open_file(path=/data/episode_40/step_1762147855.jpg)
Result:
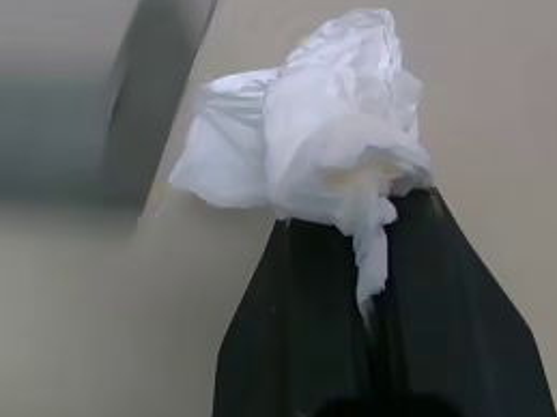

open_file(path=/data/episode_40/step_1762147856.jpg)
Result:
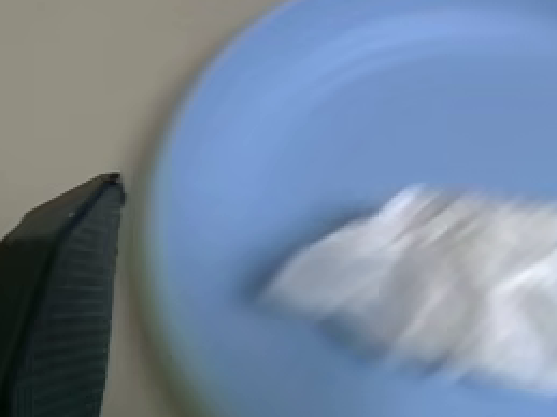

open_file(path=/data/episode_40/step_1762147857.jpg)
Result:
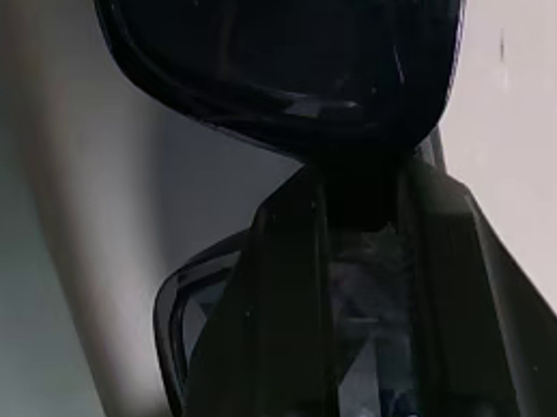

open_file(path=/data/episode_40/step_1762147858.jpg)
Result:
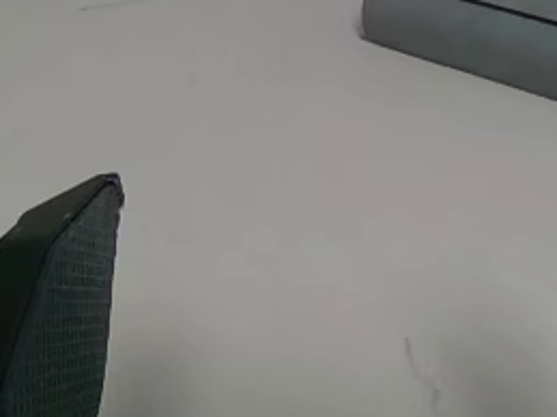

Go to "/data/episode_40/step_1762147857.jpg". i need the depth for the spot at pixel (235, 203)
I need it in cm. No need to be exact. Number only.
18

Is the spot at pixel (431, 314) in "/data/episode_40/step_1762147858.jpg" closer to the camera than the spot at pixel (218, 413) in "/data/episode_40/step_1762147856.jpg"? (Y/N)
N

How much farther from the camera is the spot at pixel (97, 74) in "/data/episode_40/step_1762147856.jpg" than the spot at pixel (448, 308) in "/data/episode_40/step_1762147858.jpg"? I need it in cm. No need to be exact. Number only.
5

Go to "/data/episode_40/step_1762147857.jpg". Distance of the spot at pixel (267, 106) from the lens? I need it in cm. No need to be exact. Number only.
12

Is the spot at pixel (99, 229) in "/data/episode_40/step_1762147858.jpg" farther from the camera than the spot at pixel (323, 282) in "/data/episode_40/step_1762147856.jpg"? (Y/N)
N

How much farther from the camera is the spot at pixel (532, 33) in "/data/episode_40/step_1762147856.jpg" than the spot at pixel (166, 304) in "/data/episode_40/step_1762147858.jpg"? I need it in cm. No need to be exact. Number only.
5

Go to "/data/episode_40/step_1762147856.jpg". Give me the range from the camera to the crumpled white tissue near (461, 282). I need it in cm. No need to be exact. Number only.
21

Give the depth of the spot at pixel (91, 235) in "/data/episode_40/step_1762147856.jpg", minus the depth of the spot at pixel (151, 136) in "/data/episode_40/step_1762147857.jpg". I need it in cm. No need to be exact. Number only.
-5

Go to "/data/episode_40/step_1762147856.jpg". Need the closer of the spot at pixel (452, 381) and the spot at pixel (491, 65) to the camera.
spot at pixel (452, 381)

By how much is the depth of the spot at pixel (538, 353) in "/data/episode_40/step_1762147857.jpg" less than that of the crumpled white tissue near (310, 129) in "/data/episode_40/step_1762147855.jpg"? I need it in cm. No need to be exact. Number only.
2

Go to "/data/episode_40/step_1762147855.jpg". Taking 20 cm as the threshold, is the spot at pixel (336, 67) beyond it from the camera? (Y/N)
N

